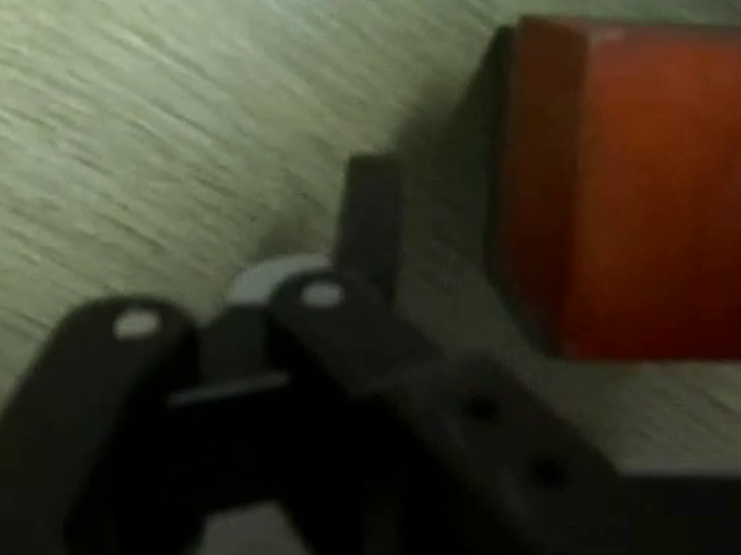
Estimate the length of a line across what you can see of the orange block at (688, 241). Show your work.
Actual size: about 4.7 cm
Opposite edges: (681, 359), (703, 27)
Size in the image = sqrt((703 - 681)^2 + (359 - 27)^2) = 333 px
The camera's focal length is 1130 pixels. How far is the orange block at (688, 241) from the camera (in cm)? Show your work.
Distance from the camera = focal length * actual size / size in the image = 1130 * 4.7 / 333 = 15.9 cm
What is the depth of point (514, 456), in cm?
8.8
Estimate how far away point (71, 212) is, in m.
0.21
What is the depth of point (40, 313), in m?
0.21
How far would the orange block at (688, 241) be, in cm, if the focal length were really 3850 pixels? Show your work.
Distance from the camera = focal length * actual size / size in the image = 3850 * 4.7 / 333 = 54.3 cm
